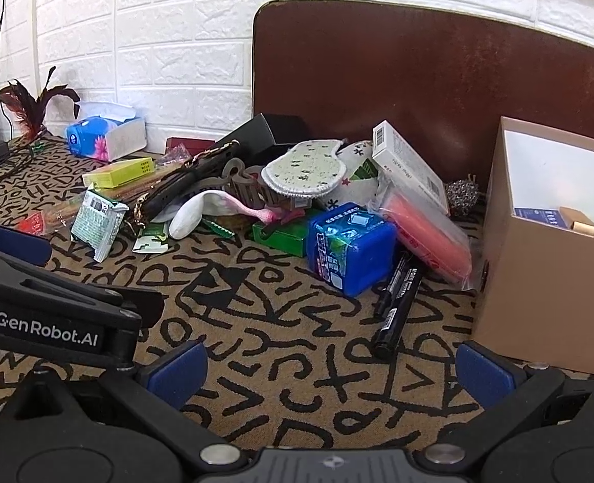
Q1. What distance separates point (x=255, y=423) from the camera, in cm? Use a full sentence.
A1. Point (x=255, y=423) sits 21.2cm from the camera.

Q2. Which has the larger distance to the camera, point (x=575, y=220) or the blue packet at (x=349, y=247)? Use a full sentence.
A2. Of point (x=575, y=220) and the blue packet at (x=349, y=247), the one with the larger depth is point (x=575, y=220).

